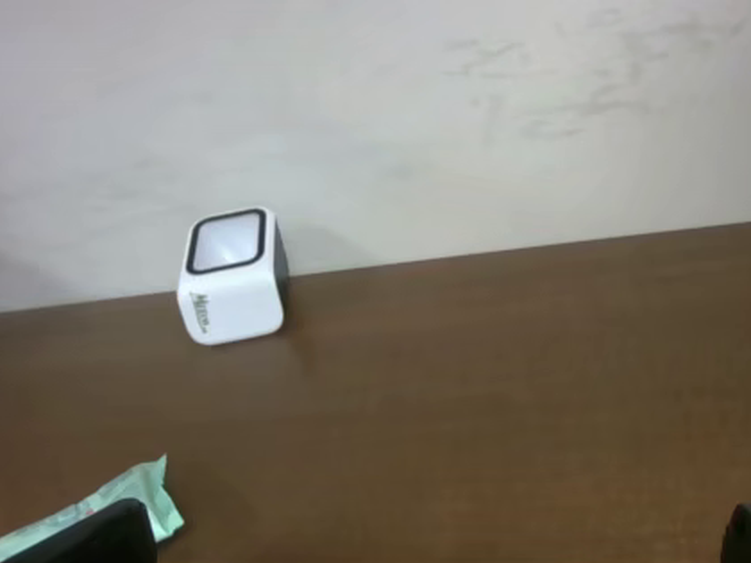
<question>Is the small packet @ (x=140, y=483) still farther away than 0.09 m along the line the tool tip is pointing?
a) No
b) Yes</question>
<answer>b) Yes</answer>
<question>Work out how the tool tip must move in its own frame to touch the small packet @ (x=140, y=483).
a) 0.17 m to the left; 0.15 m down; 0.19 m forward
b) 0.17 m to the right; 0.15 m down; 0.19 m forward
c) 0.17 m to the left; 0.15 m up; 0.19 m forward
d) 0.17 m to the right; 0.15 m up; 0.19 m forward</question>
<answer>a) 0.17 m to the left; 0.15 m down; 0.19 m forward</answer>
